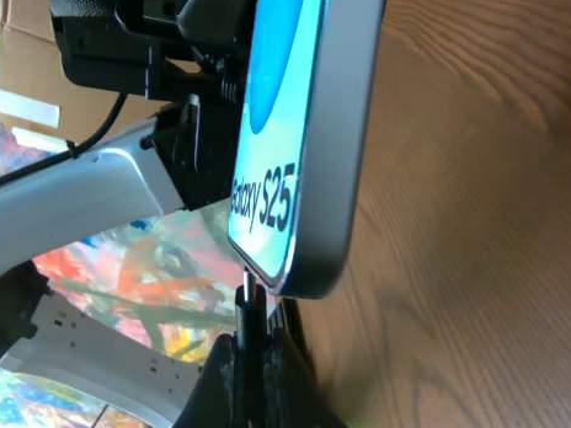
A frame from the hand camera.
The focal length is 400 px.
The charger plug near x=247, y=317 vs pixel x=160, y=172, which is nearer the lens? Pretty sure it's the charger plug near x=247, y=317.
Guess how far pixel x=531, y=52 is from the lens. 36.3 cm or so.
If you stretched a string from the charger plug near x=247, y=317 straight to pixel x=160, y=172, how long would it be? ~17.8 cm
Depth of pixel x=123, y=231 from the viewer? Around 97.7 cm.
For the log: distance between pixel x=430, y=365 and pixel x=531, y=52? 28.3 cm or so.
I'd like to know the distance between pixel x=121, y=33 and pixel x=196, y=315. Around 105.9 cm.
